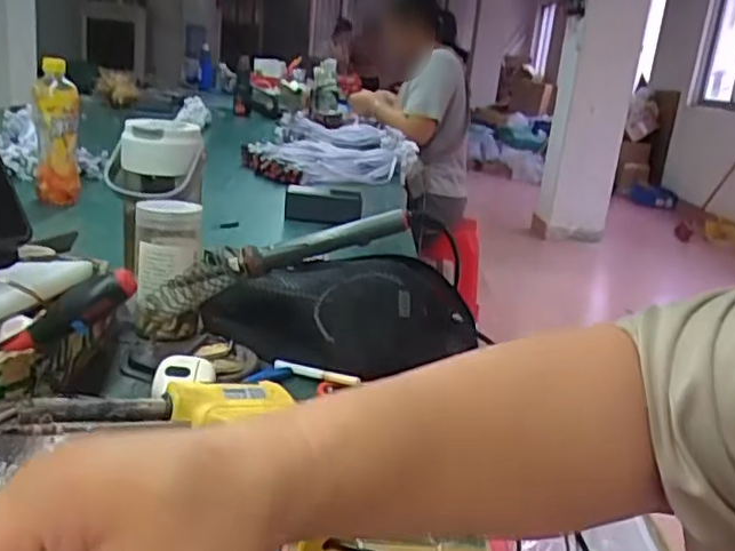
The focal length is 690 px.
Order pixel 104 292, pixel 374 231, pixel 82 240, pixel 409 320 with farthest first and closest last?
pixel 82 240 → pixel 409 320 → pixel 374 231 → pixel 104 292

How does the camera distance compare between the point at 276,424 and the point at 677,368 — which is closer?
the point at 276,424

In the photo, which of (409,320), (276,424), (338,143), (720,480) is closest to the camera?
(276,424)

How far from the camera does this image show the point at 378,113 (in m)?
2.329

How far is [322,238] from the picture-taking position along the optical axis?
1.799 ft

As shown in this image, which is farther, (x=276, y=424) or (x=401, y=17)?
(x=401, y=17)

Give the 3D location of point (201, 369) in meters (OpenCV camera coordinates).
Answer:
(-0.130, 0.074, 0.545)

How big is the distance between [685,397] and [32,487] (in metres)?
0.257

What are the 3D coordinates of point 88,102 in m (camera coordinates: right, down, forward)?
(-0.893, -0.555, 2.241)

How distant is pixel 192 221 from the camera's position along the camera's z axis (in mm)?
622

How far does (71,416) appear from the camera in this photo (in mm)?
410

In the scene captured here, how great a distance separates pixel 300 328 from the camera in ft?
2.072

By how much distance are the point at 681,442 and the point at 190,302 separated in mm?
390

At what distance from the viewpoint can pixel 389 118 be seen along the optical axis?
2.237 meters

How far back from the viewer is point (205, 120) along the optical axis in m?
2.022

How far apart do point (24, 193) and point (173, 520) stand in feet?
3.621

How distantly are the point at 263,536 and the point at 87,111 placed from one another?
2.210 meters

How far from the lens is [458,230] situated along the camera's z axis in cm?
224.1

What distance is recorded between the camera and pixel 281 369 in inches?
23.36

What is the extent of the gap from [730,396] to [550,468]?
0.086m

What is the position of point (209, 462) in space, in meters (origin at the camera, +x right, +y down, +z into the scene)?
(-0.050, 0.059, 0.220)

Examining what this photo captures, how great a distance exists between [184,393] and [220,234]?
0.621 m

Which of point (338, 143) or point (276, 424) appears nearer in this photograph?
point (276, 424)
